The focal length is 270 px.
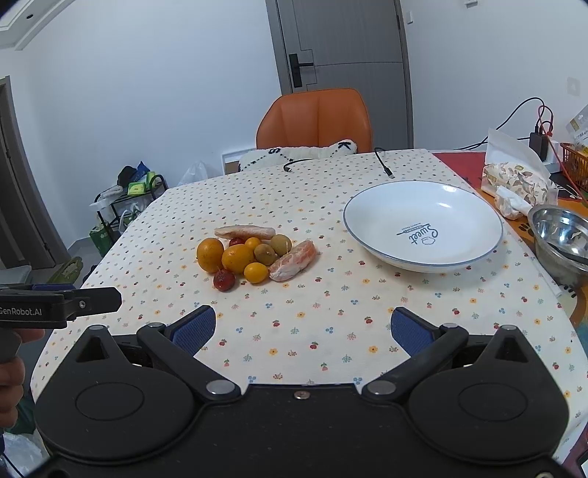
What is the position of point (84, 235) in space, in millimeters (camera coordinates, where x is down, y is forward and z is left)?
(-68, 2129, 2202)

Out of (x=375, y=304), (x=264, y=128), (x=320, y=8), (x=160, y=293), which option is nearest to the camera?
(x=375, y=304)

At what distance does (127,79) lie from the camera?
1.448 m

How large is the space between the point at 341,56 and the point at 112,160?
1.916 m

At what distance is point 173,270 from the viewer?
1.203 ft

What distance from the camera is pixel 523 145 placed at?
313 mm

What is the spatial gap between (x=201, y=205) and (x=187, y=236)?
126mm

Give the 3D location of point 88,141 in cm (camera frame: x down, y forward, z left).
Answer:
(-84.5, 164.9, 177.6)

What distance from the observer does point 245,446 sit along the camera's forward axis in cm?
3.9

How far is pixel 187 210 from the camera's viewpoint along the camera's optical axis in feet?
1.778

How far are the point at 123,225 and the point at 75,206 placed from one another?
0.849m

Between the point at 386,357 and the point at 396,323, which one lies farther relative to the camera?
the point at 386,357

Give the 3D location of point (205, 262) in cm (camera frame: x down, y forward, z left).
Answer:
(2.5, 33.0, 12.2)

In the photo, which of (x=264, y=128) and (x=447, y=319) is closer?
(x=447, y=319)

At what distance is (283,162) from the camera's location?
0.997 metres

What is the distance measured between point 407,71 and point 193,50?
1.465 metres

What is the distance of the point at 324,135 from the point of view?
104.8 centimetres

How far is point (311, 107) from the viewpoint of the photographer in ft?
3.361

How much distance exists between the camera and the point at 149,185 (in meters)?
1.729

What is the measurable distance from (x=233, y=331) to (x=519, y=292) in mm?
313

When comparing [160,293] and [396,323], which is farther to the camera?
[160,293]

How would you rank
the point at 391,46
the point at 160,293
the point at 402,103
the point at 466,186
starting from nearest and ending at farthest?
the point at 160,293 → the point at 466,186 → the point at 391,46 → the point at 402,103

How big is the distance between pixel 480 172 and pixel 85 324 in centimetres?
78.8
